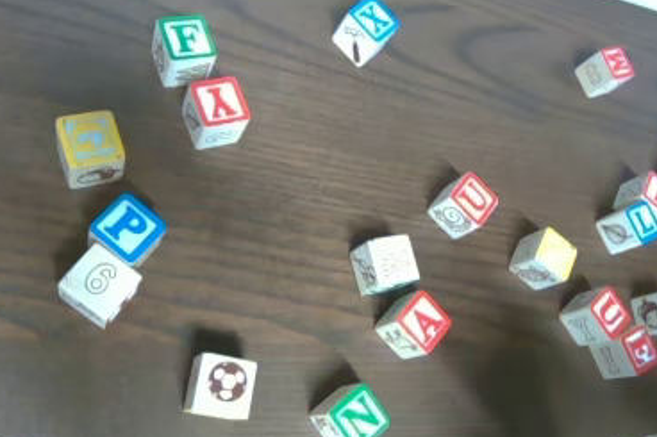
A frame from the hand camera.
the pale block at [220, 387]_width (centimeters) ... 3.4
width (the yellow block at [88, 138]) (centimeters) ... 3.0
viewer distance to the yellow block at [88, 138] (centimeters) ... 31.1
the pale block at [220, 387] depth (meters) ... 0.302
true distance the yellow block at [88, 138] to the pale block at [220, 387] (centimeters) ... 15.1
